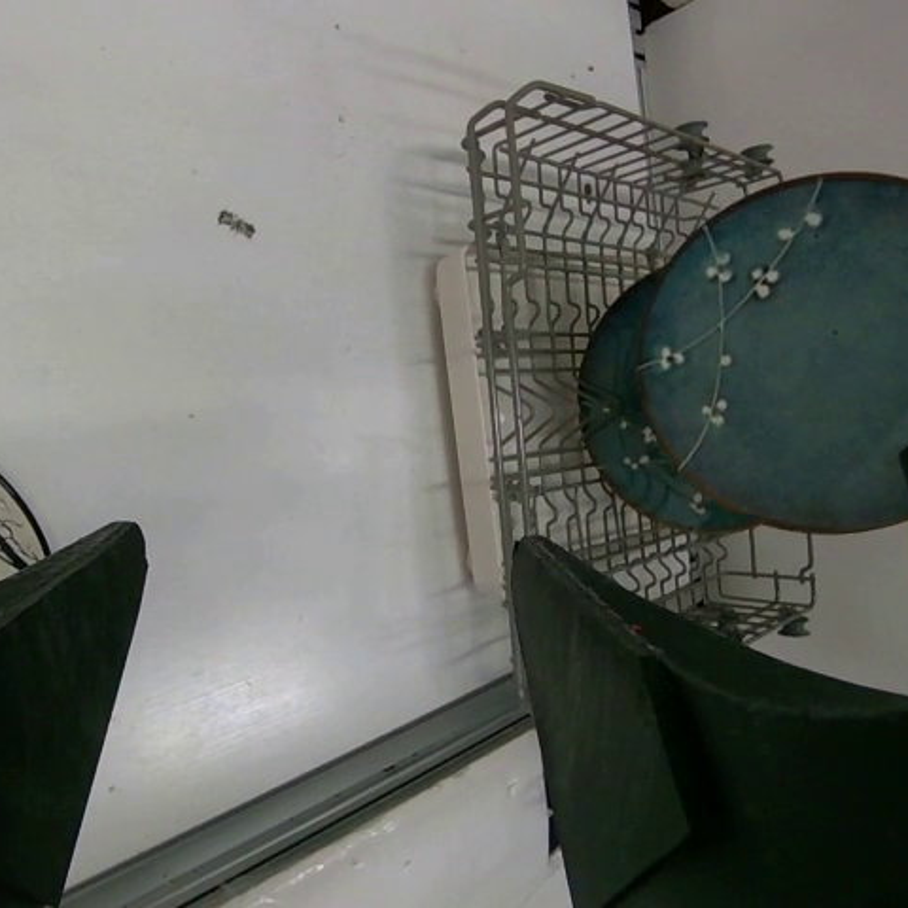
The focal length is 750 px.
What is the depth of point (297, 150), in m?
0.54
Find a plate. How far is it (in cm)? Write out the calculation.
Pixel: (801, 330)
Edge pixels: (799, 180), (799, 528)
Size in the image = 528 - 180 = 348 px
Actual size: about 20.8 cm
Distance from the camera = focal length * actual size / size in the image = 750 * 20.8 / 348 = 44.8 cm
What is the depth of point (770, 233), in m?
0.45
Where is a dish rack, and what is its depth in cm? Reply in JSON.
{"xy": [591, 190], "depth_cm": 68.9}
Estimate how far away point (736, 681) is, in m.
0.07
